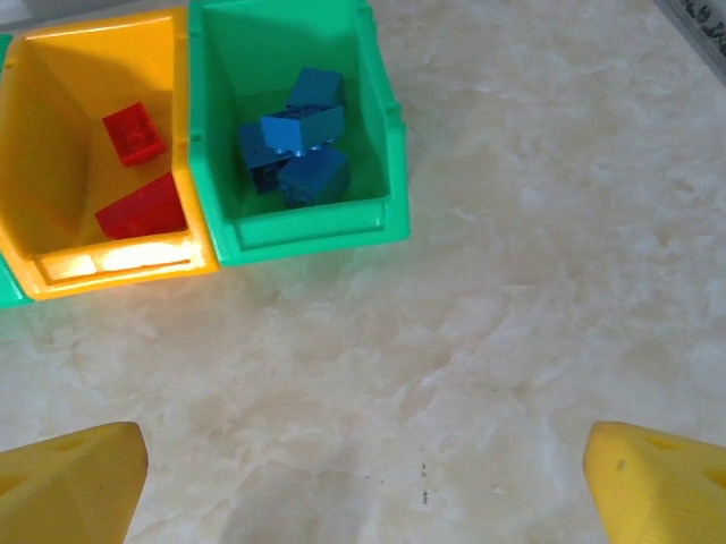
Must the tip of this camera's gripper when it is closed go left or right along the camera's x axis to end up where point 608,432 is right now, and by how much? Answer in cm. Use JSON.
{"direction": "right", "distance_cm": 4.7}

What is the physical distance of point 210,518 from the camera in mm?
249

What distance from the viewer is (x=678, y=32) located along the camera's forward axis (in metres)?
0.376

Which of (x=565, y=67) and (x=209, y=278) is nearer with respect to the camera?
(x=209, y=278)

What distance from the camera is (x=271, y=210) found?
32.0cm

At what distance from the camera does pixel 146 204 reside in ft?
0.960

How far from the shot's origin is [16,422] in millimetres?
276

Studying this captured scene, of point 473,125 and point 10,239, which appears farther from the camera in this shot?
point 473,125

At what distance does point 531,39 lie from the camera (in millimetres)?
382

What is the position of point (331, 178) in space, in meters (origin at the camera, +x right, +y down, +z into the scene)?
(-0.021, -0.065, 0.293)

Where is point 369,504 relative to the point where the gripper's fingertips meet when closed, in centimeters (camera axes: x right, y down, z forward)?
(0.3, 9.2, 15.5)

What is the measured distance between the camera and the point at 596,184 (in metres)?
0.322

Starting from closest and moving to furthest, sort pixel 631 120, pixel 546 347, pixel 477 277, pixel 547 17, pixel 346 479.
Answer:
pixel 346 479
pixel 546 347
pixel 477 277
pixel 631 120
pixel 547 17

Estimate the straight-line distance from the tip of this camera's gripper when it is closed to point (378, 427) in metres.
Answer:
0.180

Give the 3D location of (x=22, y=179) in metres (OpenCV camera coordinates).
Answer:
(-0.210, -0.060, 0.272)

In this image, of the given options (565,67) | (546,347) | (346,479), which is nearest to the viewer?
(346,479)

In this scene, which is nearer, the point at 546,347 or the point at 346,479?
the point at 346,479

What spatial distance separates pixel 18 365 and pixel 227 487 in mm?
166

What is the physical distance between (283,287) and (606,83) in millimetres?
306

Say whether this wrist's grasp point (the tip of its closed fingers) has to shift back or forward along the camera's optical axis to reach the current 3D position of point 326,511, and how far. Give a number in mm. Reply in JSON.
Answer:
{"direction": "forward", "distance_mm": 155}

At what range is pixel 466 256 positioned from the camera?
30.5cm

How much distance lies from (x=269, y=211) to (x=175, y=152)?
81 mm

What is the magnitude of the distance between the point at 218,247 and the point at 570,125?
27.8 cm

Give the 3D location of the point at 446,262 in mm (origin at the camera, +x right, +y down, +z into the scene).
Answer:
(56, -10, 304)

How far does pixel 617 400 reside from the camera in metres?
0.263

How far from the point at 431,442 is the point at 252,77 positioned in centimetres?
30.0

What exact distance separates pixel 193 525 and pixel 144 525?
0.028 meters
